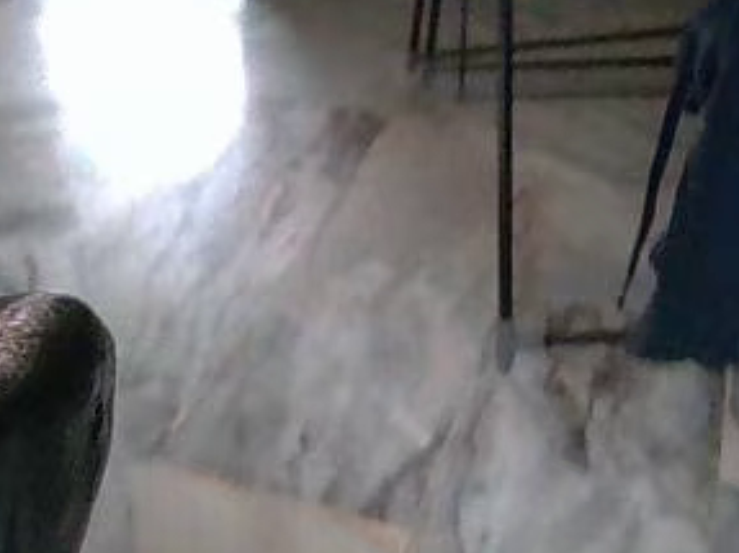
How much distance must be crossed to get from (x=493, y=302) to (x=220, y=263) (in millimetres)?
372

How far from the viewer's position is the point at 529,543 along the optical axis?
106.1 cm

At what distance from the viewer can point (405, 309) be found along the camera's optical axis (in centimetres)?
135.5

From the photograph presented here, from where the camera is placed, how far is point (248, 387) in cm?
124.3

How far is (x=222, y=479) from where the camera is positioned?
112.8 centimetres

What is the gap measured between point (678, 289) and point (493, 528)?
0.42 m

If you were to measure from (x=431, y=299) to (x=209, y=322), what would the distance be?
0.938 ft

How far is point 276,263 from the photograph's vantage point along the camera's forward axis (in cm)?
143.6

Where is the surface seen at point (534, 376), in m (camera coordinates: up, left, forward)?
(-0.121, -0.197, 1.259)

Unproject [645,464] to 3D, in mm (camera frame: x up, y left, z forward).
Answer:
(-207, -303, 1150)

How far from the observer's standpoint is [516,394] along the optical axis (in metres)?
1.23

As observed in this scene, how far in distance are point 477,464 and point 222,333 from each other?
370mm

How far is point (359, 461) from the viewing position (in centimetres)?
114.9

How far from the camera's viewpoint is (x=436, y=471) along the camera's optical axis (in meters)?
1.14

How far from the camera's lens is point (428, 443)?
1.17 metres

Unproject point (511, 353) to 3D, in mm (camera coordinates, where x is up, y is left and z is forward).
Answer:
(-95, -174, 1289)

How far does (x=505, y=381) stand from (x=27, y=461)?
119.2 centimetres
